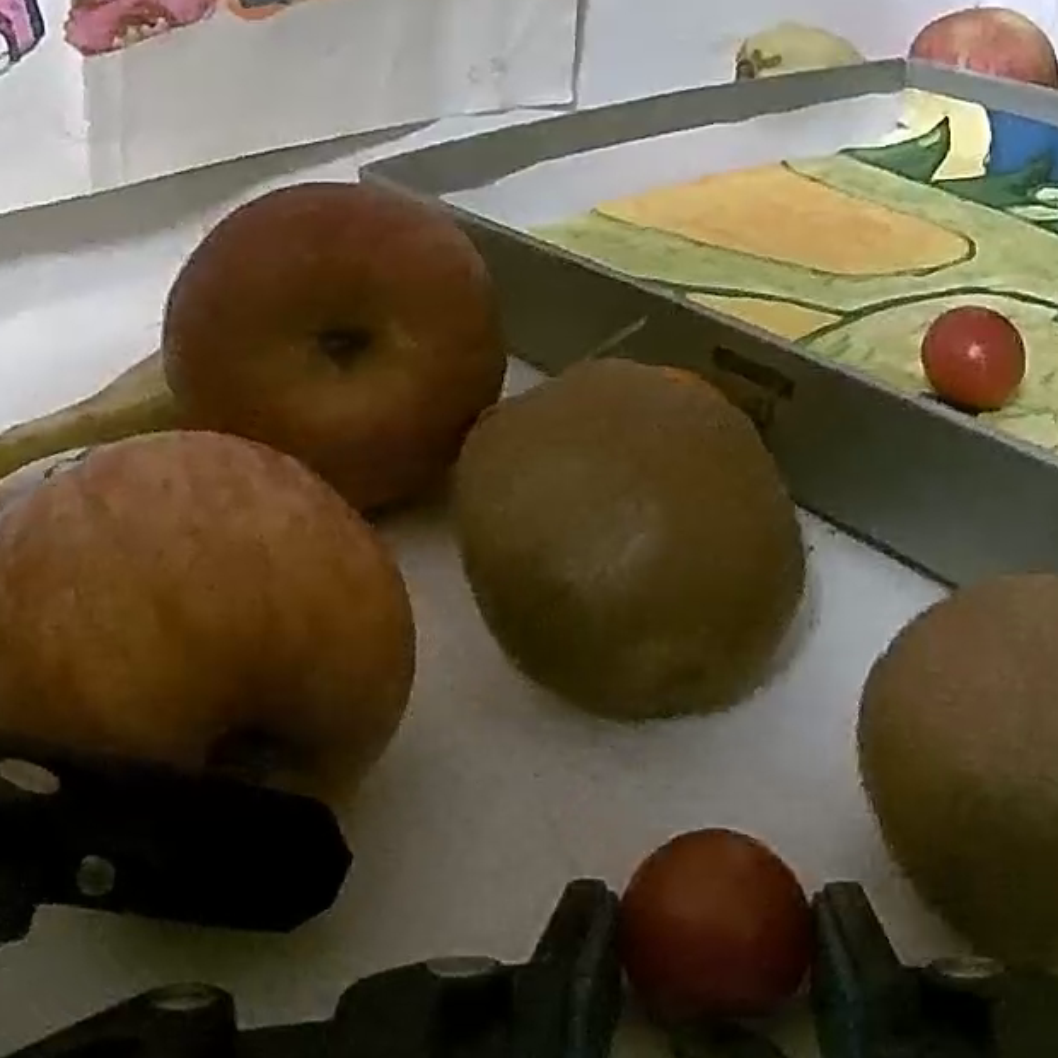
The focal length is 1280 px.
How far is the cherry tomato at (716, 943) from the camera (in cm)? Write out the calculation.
True size ≈ 2.1 cm
Opposite edges: (709, 829), (721, 1020)
Size in pixels = √((721 − 709)² + (1020 − 829)²) = 191 px
Distance = focal length × true size / size in pixels = 1280 × 2.1 / 191 = 14.1 cm
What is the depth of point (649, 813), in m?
0.19
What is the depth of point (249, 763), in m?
0.16
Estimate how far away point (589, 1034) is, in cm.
10.8
